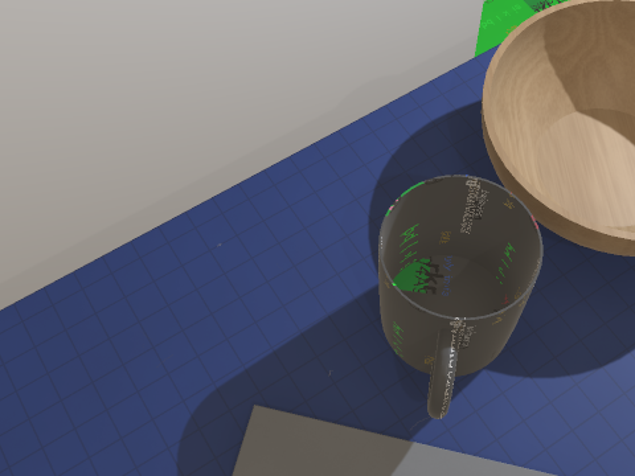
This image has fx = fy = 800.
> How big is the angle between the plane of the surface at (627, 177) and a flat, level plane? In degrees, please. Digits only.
0
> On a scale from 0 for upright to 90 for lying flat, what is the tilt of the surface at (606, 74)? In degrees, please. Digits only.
48
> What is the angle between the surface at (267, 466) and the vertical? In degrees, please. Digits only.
90
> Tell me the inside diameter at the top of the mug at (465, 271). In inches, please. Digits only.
3.0
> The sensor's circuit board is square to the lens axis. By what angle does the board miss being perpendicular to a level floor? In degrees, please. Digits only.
62
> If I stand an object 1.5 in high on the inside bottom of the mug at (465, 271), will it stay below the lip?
yes
